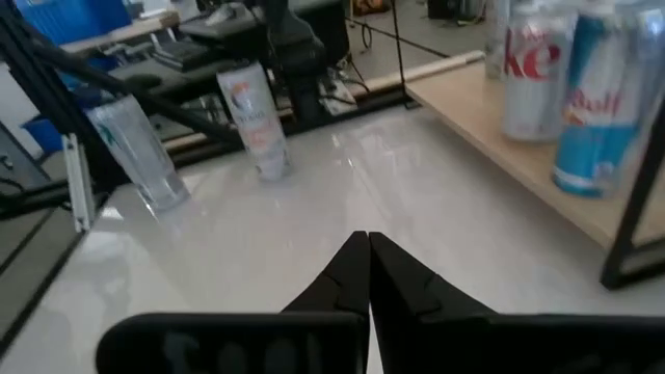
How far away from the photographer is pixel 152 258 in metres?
0.40

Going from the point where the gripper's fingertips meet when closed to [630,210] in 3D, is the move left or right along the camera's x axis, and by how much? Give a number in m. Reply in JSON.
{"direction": "right", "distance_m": 0.169}

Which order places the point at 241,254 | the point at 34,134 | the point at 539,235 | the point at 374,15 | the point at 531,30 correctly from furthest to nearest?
1. the point at 374,15
2. the point at 34,134
3. the point at 241,254
4. the point at 539,235
5. the point at 531,30

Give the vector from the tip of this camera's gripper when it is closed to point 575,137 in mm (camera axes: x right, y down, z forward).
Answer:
(163, -56, 134)

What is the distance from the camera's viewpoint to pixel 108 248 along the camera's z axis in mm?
431

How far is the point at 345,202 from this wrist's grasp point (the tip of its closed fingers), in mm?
295

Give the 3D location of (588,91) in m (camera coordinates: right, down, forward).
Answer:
(0.166, -0.064, 0.220)

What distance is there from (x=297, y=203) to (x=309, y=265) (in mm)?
110

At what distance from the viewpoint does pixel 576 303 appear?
244mm

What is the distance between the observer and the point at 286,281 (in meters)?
0.32

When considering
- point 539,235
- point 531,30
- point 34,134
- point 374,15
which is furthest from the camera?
point 374,15

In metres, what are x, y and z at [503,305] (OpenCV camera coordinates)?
(0.126, 0.089, 0.254)

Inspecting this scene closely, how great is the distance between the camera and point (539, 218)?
1.042 feet

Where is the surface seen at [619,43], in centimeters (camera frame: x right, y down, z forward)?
(16.8, -8.7, 19.8)

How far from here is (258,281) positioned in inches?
13.00

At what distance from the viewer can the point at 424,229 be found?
1.112ft

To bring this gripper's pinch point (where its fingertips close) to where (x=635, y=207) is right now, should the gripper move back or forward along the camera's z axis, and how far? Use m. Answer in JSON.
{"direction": "forward", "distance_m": 0.092}

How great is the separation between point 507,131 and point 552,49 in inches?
3.49

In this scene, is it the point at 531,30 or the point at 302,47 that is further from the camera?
the point at 302,47

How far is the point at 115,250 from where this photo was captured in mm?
425

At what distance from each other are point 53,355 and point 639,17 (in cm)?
51.5

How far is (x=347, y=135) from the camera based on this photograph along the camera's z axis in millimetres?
546

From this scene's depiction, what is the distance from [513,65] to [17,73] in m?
0.62

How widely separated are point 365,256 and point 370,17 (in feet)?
17.78

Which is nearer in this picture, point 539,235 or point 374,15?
point 539,235

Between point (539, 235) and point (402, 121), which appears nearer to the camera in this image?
point (539, 235)

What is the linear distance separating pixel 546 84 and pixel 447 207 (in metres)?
0.14
